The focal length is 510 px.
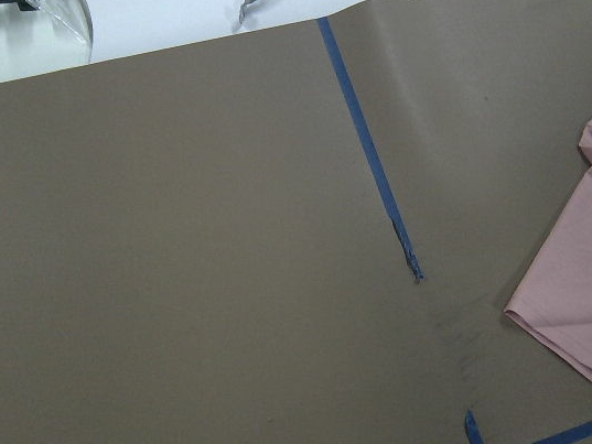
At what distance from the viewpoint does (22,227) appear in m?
0.395

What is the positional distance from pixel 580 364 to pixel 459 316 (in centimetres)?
10.3

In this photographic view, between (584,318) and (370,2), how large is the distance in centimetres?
33.5

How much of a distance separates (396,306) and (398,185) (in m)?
0.103

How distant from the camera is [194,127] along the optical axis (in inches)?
17.09

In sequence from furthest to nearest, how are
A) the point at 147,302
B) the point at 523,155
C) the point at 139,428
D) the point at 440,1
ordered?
the point at 440,1 > the point at 523,155 > the point at 147,302 > the point at 139,428

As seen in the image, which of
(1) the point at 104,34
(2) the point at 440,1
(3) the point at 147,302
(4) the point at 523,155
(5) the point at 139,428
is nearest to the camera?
(5) the point at 139,428

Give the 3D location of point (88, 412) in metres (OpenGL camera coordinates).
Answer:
(-0.149, -0.137, -0.362)

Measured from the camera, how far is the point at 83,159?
0.416m

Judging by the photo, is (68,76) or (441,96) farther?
(441,96)

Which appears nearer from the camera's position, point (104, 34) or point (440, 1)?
point (440, 1)

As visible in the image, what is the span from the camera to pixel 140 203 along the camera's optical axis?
41.0 cm

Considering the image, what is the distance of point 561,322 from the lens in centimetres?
41.7

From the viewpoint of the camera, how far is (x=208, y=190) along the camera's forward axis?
419 mm

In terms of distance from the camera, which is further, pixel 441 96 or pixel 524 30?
pixel 524 30

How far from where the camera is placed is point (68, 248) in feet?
1.293

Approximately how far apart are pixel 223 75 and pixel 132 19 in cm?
18.6

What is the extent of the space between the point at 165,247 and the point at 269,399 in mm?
142

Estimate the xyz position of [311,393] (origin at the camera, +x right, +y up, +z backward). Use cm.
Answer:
(1.2, -12.9, -38.2)

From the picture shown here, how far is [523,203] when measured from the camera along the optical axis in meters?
0.446

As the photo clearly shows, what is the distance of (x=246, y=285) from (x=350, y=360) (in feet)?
0.323

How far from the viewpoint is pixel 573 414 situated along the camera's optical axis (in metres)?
0.398

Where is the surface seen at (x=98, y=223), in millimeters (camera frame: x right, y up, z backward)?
(-156, -1, -402)
